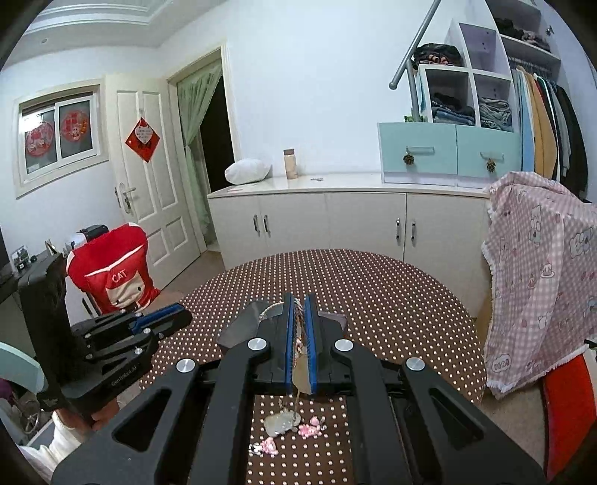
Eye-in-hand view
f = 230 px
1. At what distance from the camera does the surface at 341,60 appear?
1083 mm or so.
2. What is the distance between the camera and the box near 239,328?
Depth: 273 mm.
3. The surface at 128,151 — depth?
It's roughly 1386 mm from the lens.
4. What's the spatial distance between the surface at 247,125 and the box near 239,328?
Best guess: 1646 mm.
